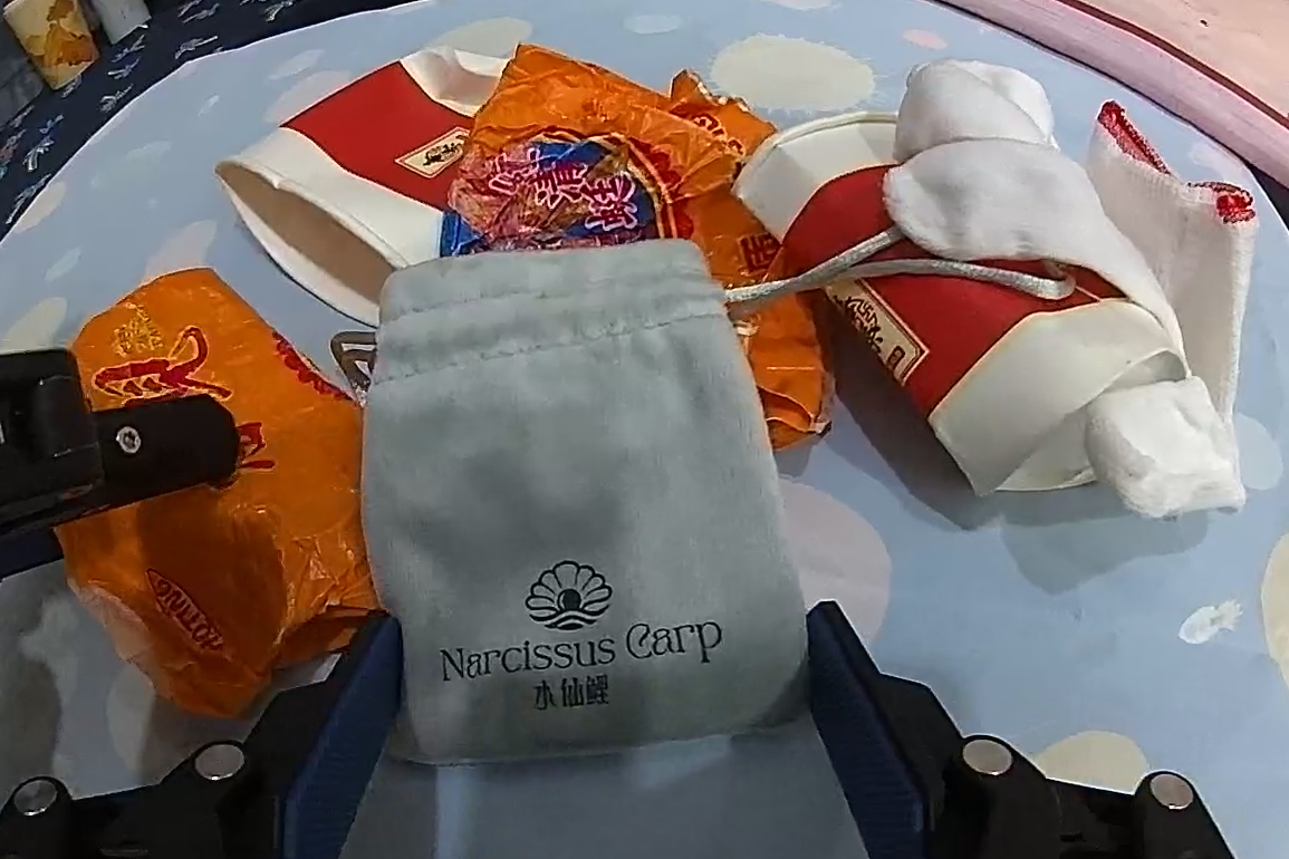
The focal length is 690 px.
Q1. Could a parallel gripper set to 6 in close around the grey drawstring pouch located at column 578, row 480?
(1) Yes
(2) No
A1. (1) Yes

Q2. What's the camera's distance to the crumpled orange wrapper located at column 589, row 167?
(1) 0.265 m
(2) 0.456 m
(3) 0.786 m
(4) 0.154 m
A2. (4) 0.154 m

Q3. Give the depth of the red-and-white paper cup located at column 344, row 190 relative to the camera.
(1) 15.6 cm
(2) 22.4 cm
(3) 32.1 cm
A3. (1) 15.6 cm

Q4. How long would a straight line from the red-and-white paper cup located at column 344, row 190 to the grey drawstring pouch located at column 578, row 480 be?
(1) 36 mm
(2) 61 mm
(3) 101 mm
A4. (3) 101 mm

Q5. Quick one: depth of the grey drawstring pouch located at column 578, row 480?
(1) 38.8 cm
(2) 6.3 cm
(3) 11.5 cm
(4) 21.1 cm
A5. (3) 11.5 cm

